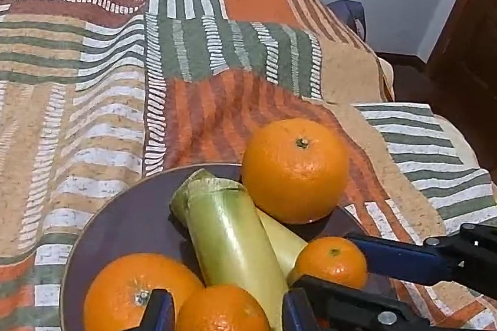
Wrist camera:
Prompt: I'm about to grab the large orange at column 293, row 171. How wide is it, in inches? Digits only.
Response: 2.6

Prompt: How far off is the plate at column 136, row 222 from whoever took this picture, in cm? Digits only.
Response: 21.8

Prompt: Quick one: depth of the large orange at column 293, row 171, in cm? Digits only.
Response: 20.1

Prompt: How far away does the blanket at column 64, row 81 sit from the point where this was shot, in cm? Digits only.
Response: 31.6

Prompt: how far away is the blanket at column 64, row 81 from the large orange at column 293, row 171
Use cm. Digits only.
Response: 25.3

